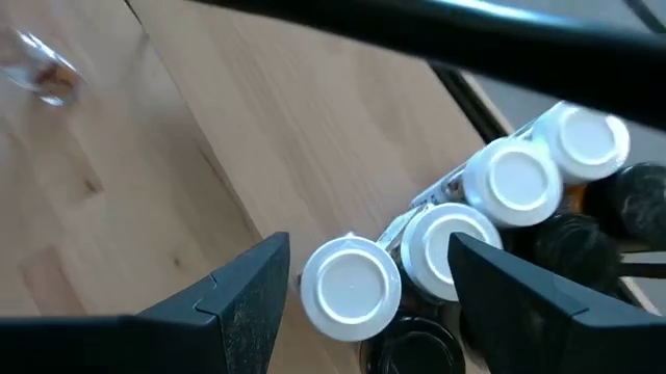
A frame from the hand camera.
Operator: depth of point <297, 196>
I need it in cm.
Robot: 26.3 cm
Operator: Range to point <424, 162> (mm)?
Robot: 276 mm
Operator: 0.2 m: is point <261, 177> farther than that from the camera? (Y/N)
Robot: Y
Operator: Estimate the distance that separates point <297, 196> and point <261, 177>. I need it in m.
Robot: 0.032 m
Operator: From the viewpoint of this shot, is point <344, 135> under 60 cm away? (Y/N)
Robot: Y
